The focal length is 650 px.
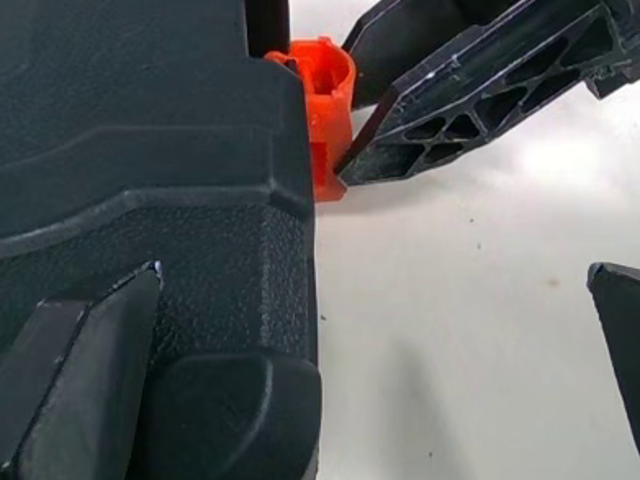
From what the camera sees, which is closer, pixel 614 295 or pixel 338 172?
pixel 614 295

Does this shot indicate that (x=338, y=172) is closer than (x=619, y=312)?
No

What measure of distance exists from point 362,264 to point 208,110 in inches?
2.41

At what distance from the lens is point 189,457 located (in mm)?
91

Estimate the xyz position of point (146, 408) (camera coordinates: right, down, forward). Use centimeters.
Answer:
(-2.6, 2.5, 9.5)

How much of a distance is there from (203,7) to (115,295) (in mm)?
85

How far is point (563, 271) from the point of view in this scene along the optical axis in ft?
0.584

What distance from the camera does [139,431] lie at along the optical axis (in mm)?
93

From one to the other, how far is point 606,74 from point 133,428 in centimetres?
14.0

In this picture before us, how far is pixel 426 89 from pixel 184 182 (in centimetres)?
6.8

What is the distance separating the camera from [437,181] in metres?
0.188

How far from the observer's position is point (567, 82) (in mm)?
159

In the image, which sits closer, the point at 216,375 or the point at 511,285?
the point at 216,375

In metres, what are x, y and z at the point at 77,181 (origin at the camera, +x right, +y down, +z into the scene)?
(-0.043, -0.010, 0.114)

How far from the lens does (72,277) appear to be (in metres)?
0.104

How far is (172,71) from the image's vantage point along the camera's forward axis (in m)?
0.132

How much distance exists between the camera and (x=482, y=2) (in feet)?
0.575

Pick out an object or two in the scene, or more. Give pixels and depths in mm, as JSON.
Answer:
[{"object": "latch", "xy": [324, 104], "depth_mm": 160}]
